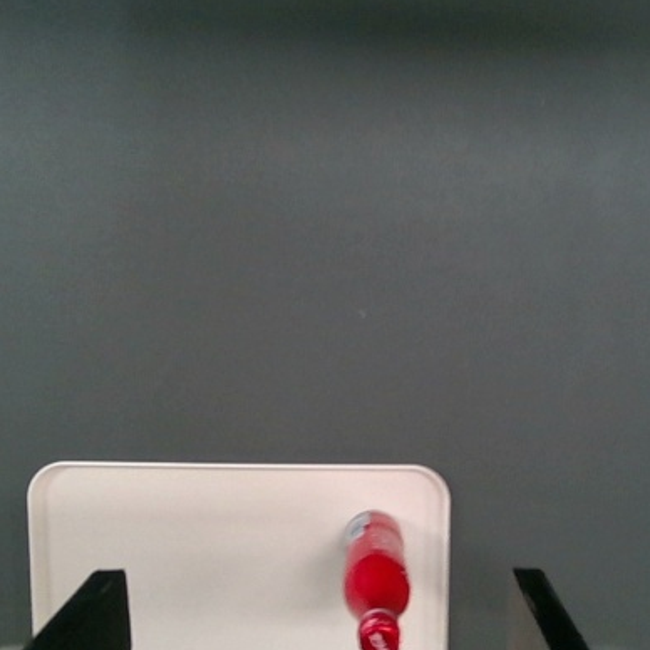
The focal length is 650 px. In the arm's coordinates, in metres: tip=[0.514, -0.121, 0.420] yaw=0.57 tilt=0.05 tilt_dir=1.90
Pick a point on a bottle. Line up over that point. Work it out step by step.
Bottle: at (376, 577)
Going straight down, the gripper lands at: (339, 382)
Gap right in the image ~ 0.026 m
Gap up in the image ~ -0.128 m
Image right, in the arm's axes = (cos(yaw), sin(yaw)) = (cos(0.57), sin(0.57)) = (0.842, 0.540)
Image up, in the arm's axes = (-sin(yaw), cos(yaw)) = (-0.540, 0.842)
Move = gap right * image right + gap up * image up = 0.026 * (0.842, 0.540) + (-0.128) * (-0.540, 0.842) = (0.091, -0.094) m
Goal = tip + move = (0.514, -0.121) + (0.091, -0.094) = (0.605, -0.215) m
Length of the move = sqrt(0.091**2 + (-0.094)**2) = 0.131 m
Lined up before moving (within 0.02 m)? 0.131 >= 0.02, so no
